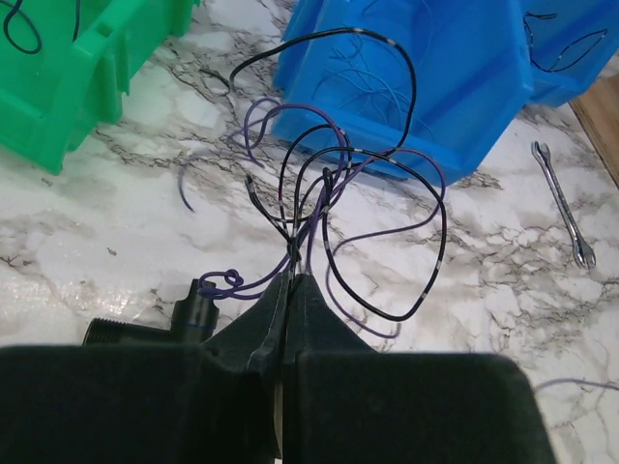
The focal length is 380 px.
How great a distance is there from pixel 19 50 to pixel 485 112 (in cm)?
30.4

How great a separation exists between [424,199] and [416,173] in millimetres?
51

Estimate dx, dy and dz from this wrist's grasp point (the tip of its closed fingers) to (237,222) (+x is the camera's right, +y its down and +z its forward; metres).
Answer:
(-0.044, -0.028, 0.107)

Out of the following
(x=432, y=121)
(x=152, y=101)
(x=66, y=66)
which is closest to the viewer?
(x=66, y=66)

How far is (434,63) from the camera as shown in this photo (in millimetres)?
340

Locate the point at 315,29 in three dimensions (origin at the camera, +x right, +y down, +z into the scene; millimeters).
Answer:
(2, -115, 209)

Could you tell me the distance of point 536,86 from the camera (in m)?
0.380

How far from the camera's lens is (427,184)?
307mm

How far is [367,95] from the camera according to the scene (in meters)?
0.333

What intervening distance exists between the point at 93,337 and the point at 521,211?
15.31 inches

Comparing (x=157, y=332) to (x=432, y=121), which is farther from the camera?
(x=432, y=121)

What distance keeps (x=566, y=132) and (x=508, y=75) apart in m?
0.279

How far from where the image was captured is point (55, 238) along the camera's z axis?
0.209 metres

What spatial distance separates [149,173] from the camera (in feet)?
0.790

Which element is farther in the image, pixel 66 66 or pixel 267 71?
pixel 267 71

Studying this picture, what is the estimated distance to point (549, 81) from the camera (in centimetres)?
37.6

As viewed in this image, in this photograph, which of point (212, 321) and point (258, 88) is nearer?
point (212, 321)

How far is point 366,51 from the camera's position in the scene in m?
0.349

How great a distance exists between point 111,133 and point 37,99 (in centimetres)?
4.3

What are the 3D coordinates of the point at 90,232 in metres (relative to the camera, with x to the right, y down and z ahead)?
(-0.128, -0.002, 0.218)

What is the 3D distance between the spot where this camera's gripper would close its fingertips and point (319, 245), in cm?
13.0

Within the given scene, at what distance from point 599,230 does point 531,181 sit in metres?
0.114

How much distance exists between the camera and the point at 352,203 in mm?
301

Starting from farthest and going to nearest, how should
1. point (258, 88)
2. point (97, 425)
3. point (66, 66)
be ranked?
point (258, 88)
point (66, 66)
point (97, 425)

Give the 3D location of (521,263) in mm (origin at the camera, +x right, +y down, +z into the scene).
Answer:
(204, 26, 365)

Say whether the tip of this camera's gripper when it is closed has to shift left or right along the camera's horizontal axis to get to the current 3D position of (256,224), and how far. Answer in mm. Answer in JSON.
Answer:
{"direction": "left", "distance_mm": 32}

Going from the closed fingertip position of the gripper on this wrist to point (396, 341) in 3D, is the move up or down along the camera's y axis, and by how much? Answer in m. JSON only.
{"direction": "down", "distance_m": 0.060}
